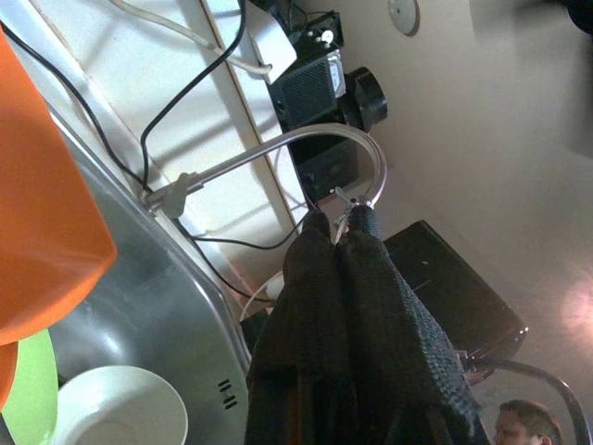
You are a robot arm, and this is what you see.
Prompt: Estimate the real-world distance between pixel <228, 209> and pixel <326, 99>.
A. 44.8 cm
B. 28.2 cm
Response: B

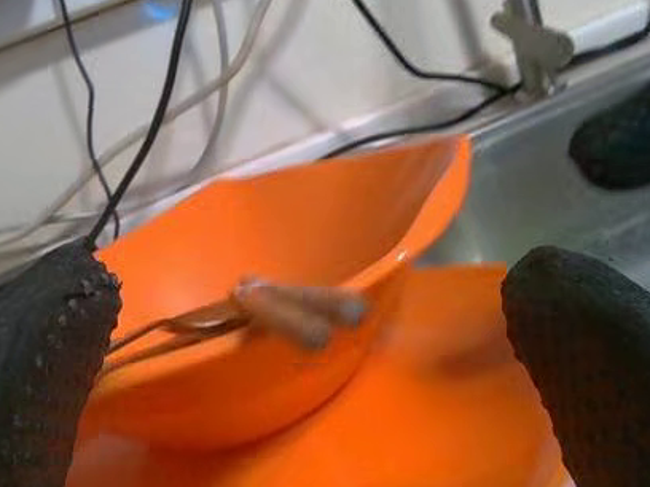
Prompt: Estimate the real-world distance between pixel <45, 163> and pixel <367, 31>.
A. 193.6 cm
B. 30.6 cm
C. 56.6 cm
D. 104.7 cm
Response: B

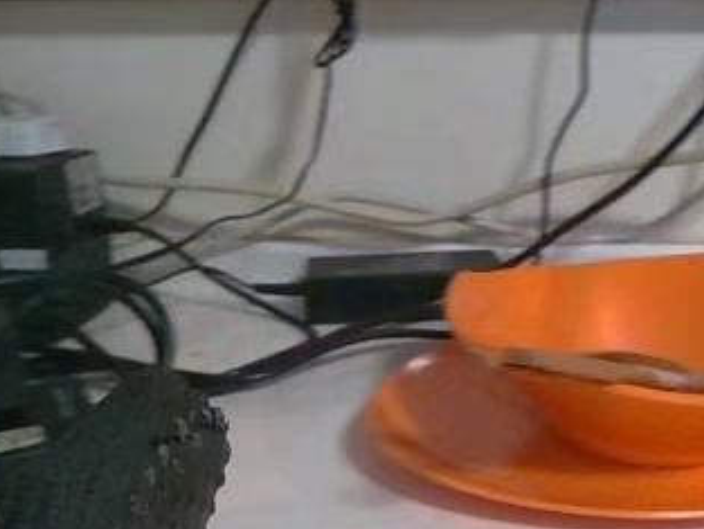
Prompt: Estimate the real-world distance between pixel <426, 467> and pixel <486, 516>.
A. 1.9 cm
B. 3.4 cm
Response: B

